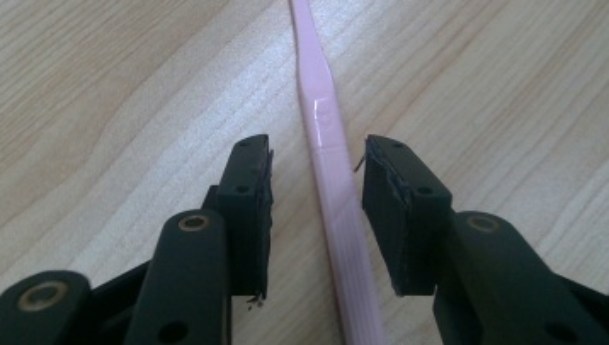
### Which is farther away in this picture, the pink toothbrush seen at (313, 96) or the surface at (249, 265)?
A. the pink toothbrush seen at (313, 96)
B. the surface at (249, 265)
A

### In this picture, how far from the camera is the surface at (75, 116)?
A. 0.126 m
B. 0.061 m
A

### Based on this photo, what's the distance between the surface at (358, 121) and the pink toothbrush seen at (313, 96)?
A. 0.041 m
B. 0.089 m
C. 0.019 m
D. 0.008 m
C

### Tell me how far into the scene the surface at (358, 121) sits, measured from the camera.
A. 0.523 m
B. 0.266 m
C. 0.135 m
C

